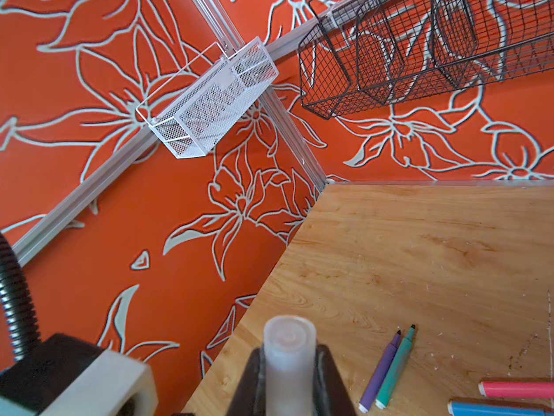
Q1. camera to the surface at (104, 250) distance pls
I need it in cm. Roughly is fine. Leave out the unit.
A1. 59

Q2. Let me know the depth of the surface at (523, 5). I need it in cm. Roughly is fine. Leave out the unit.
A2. 37

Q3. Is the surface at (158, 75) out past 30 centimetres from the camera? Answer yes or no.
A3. Yes

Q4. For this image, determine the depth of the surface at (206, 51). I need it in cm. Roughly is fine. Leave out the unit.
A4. 69

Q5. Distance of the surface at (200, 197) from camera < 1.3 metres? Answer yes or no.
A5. Yes

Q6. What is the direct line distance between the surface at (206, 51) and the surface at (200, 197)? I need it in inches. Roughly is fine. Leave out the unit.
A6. 13

